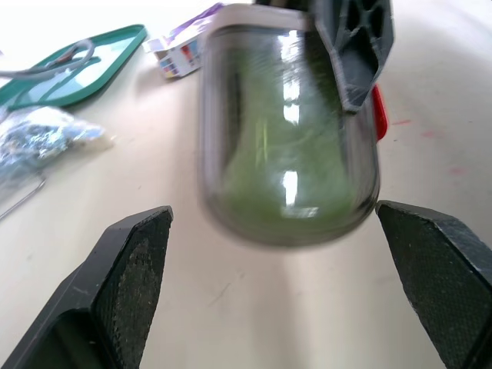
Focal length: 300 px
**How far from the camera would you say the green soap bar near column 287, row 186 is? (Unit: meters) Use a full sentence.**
Relative to the camera, the green soap bar near column 287, row 186 sits at a depth of 0.090 m.

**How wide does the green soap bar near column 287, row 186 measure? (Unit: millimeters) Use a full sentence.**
For the green soap bar near column 287, row 186, the width is 36 mm.

